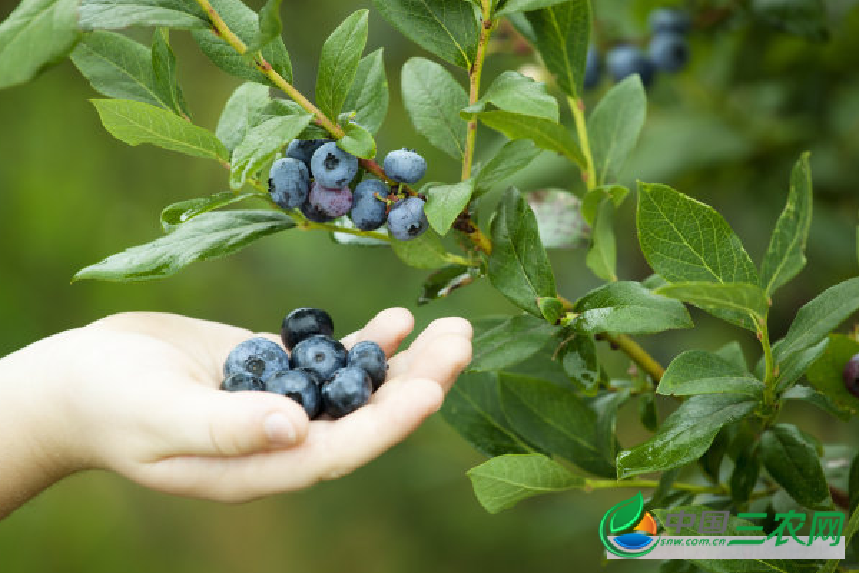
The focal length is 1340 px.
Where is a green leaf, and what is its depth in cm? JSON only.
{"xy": [188, 245], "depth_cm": 34.0}
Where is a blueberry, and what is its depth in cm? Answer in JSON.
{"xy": [256, 358], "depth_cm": 37.7}
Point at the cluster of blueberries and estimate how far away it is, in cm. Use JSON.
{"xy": [308, 366], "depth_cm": 37.8}
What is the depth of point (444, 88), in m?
0.37
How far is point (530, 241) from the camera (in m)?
0.35
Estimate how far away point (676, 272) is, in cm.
32.9
